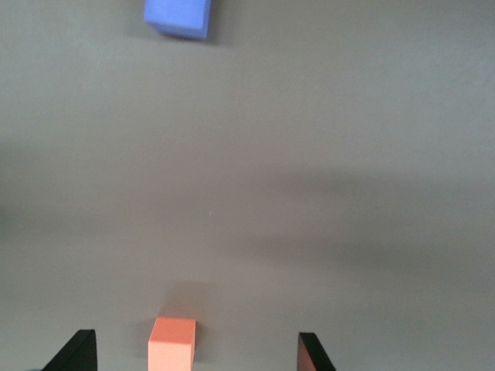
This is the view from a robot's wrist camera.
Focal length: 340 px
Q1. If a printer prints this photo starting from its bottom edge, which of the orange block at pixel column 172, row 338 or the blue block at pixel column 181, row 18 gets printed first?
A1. The orange block

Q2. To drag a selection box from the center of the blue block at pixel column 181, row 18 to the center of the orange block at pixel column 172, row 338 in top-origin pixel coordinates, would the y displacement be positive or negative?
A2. Positive

